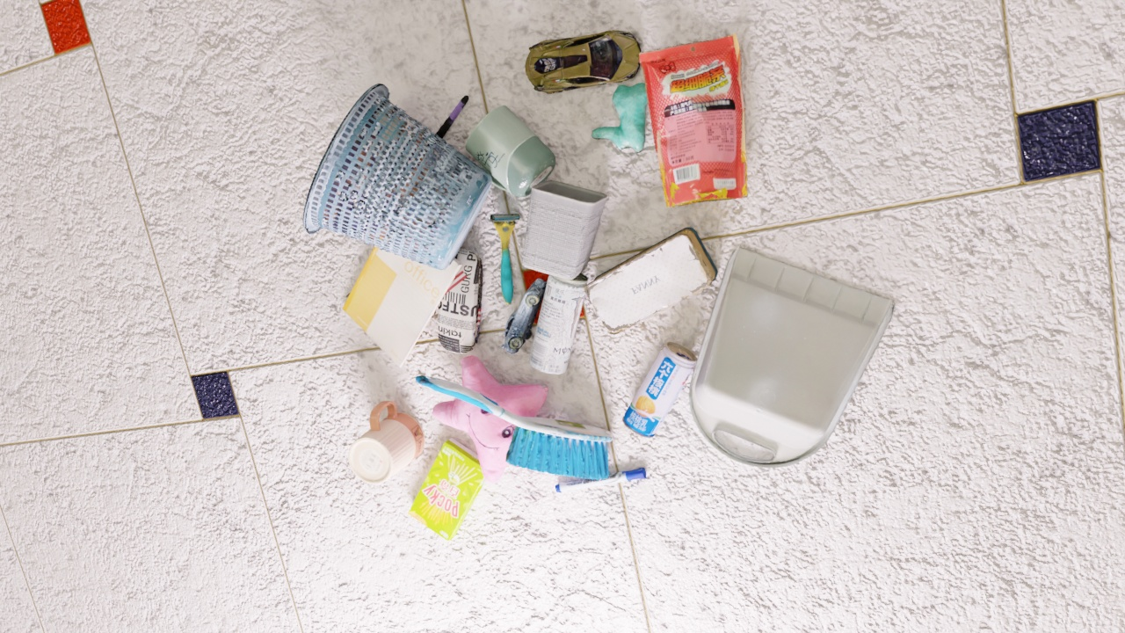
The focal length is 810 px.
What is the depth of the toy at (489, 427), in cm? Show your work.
Edges: (542, 385), (487, 479)
Real size ≈ 16.5 cm
Apparent size = √((542 − 487)² + (479 − 385)²) = 109 px
Distance from the camera = focal length × real size / apparent size = 810 × 16.5 / 109 = 122.6 cm
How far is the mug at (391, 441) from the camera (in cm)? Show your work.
Edges: (409, 414), (359, 478)
Real size ≈ 12.7 cm
Apparent size = √((409 − 359)² + (478 − 414)²) = 81 px
Distance from the camera = focal length × real size / apparent size = 810 × 12.7 / 81 = 127.0 cm
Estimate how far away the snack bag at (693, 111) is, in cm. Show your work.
Edges: (685, 44), (713, 200)
Real size ≈ 20.6 cm
Apparent size = √((713 − 685)² + (200 − 44)²) = 158 px
Distance from the camera = focal length × real size / apparent size = 810 × 20.6 / 158 = 105.6 cm
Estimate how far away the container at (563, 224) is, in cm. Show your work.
Edges: (572, 185), (546, 274)
Real size ≈ 12.8 cm
Apparent size = √((572 − 546)² + (274 − 185)²) = 93 px
Distance from the camera = focal length × real size / apparent size = 810 × 12.8 / 93 = 111.5 cm
